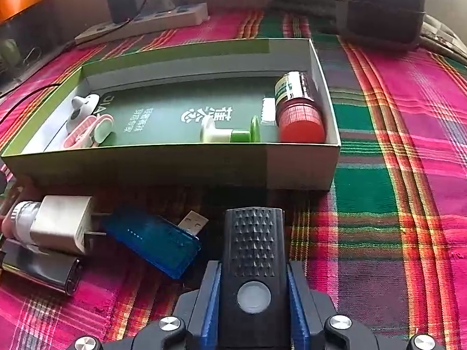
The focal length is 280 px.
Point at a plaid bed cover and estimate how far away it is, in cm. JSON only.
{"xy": [458, 213], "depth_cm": 14.4}
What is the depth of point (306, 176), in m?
0.153
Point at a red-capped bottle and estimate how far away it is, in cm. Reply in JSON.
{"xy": [298, 107], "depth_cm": 16.4}
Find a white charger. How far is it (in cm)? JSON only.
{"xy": [63, 223], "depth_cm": 13.3}
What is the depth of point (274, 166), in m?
0.148
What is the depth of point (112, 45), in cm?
38.7
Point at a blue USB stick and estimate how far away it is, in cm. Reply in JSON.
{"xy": [152, 239], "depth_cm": 13.1}
